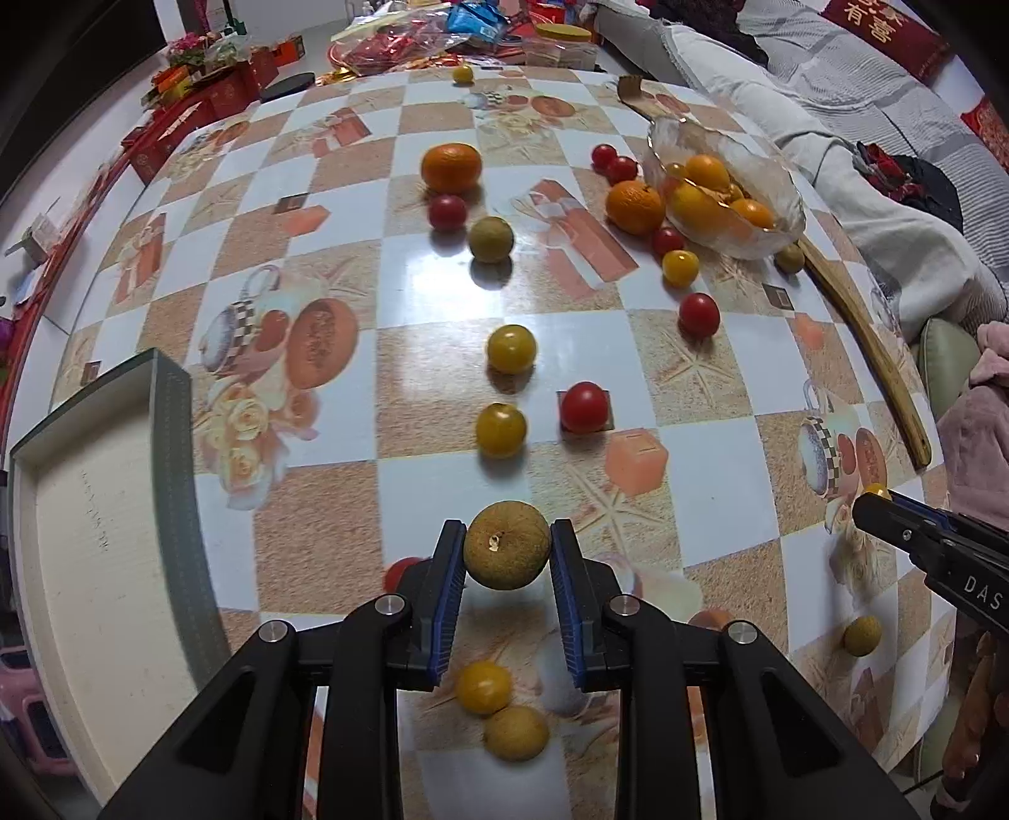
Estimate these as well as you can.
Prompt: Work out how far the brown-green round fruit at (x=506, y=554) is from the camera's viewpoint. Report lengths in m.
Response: The camera depth at the brown-green round fruit at (x=506, y=554) is 0.103 metres.

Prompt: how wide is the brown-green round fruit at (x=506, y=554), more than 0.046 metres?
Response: no

